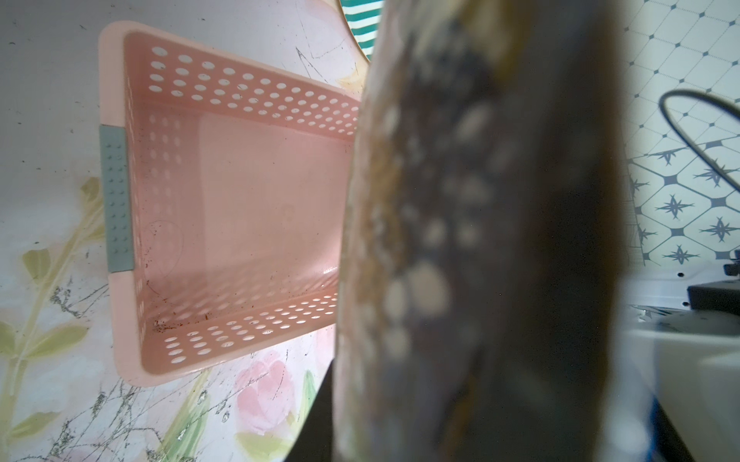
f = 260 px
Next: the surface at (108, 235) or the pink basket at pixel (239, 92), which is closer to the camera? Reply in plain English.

Of the surface at (108, 235) and the pink basket at pixel (239, 92), the shallower in depth is the surface at (108, 235).

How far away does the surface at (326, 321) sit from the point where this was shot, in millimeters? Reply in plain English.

Measured from the camera, the surface at (326, 321) is 232 mm away.

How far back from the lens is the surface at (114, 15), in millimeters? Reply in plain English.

The camera is separated from the surface at (114, 15) by 219 mm.

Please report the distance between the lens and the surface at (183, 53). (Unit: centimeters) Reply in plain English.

From the lens, the surface at (183, 53) is about 18.5 cm away.

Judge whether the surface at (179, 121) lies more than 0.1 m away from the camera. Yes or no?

Yes

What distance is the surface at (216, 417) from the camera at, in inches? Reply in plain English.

In camera coordinates, the surface at (216, 417) has a depth of 9.4 in.

